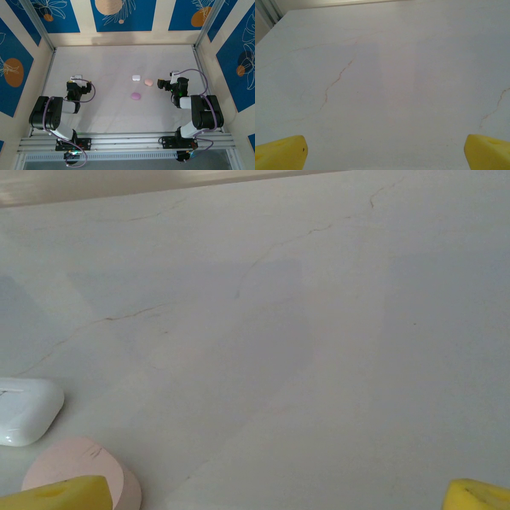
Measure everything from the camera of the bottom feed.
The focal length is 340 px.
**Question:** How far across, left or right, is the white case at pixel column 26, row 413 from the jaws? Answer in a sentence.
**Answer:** The off-center distance of the white case at pixel column 26, row 413 from the gripper centerline is 14.8 cm left.

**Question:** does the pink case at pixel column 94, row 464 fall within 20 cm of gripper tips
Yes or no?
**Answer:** yes

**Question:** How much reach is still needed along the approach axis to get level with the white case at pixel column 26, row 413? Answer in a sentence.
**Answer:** In the pointing direction, the distance still to close between the jaws and the white case at pixel column 26, row 413 is 9.5 cm.

